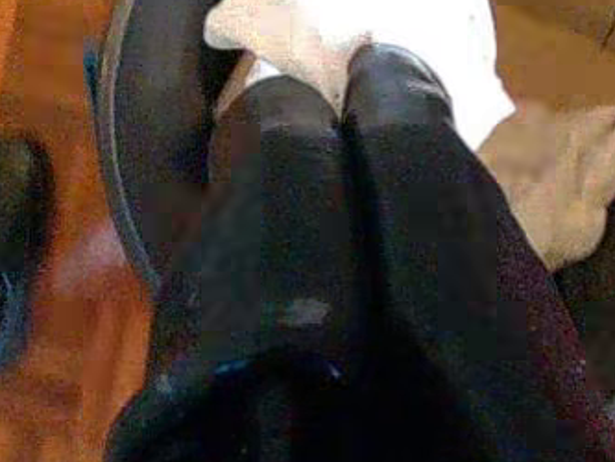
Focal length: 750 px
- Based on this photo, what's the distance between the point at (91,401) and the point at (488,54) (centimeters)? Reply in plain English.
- That's roughly 58.4 centimetres.
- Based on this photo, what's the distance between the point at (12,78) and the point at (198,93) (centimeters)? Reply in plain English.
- That's roughly 27.6 centimetres.
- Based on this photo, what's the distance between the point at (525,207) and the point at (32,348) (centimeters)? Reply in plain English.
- That's roughly 43.7 centimetres.
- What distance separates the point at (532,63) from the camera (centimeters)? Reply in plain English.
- The camera is 41.2 centimetres from the point at (532,63).
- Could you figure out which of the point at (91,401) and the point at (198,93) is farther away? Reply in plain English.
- I think the point at (91,401).
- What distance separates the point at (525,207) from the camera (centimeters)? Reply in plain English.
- Close to 39.9 centimetres.
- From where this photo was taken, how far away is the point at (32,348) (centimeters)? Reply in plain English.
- It's 64.0 centimetres away.
